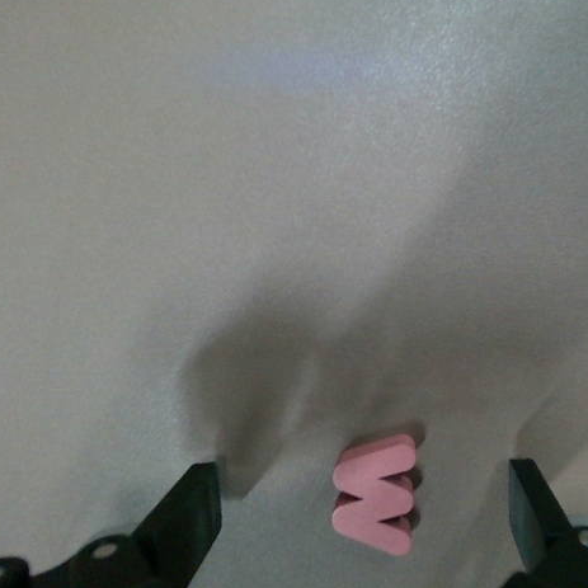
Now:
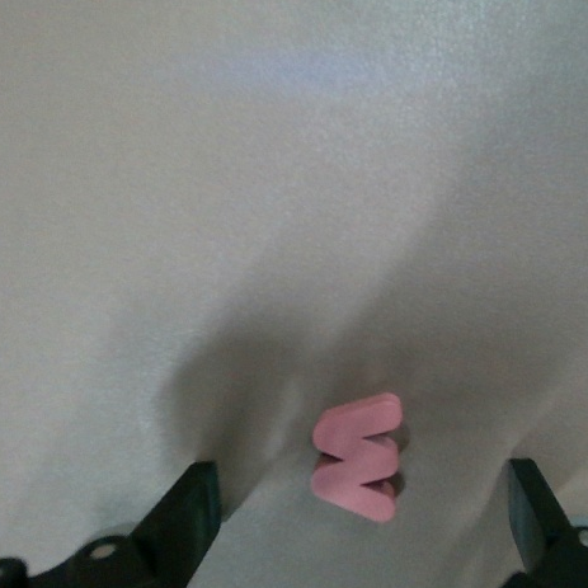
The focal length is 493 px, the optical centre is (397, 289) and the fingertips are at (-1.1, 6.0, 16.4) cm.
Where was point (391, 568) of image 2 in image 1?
out of view
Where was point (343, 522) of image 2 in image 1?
[363, 554]
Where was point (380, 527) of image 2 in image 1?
[397, 559]
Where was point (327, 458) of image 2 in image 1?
[346, 497]
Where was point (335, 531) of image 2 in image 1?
[355, 563]
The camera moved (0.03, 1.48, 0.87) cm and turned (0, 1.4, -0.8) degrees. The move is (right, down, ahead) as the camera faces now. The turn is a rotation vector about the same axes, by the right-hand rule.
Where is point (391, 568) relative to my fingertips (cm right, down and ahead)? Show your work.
Match in image 1: out of view, so can't triangulate
Depth ≈ 15.1 cm
Right of the camera = (x - centre x) * depth / focal length = (391 - 397) * 15.1 / 493 = -0.2 cm
Down from the camera = (y - centre y) * depth / focal length = (568 - 289) * 15.1 / 493 = 8.5 cm
From the fingertips = (right, down, depth) - fingertips = (-0.2, 8.5, 15.1) - (-1.1, 6.0, 16.4) = (0.9, 2.5, -1.3) cm
Between the fingers? no
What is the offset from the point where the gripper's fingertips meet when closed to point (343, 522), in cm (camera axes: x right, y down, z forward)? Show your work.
Match in image 1: (363, 554)
Lens distortion: small
Corrected for the turn = (363, 554) rotated by (0, -1.4, 0.8) degrees = (347, 554)
Disparity in y = 554 - 522 = 32 px
Pixels from centre = 554 - 289 = 265 px
Depth = (focal length * move down - pixels from centre * move ahead) / disparity = (493 * 1.48 - 265 * 0.87) / 32 = (729.64 - 230.55) / 32 = 499.09 / 32 = 15.6 cm
Right of the camera = (x - centre x) * depth / focal length = (343 - 397) * 15.6 / 493 = -1.7 cm
Down from the camera = (y - centre y) * depth / focal length = (522 - 289) * 15.6 / 493 = 7.4 cm
From the fingertips = (right, down, depth) - fingertips = (-1.7, 7.4, 15.6) - (-1.1, 6.0, 16.4) = (-0.6, 1.4, -0.8) cm
Between the fingers? maybe
